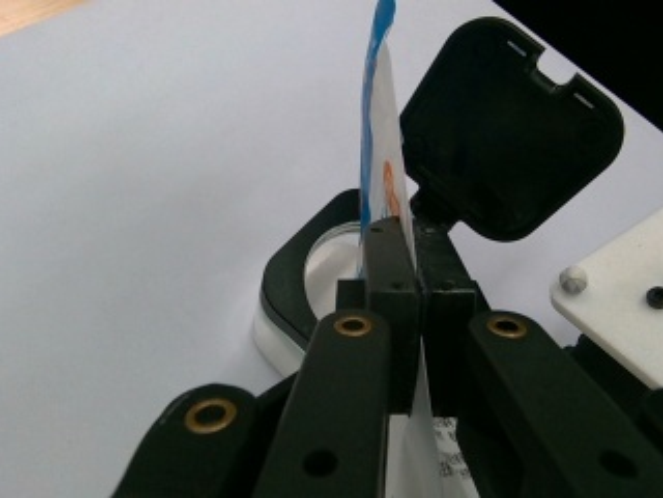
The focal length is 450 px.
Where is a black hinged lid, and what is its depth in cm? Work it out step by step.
Location: (512, 137)
Endpoints: (419, 85), (567, 198)
Span in pixels = sqrt((567 - 419)^2 + (198 - 85)^2) = 186 px
Actual span: about 7.2 cm
Depth = focal length * actual span / span in pixels = 450 * 7.2 / 186 = 17.4 cm
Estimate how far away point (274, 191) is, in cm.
28.4
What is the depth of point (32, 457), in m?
0.196
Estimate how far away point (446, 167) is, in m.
0.190
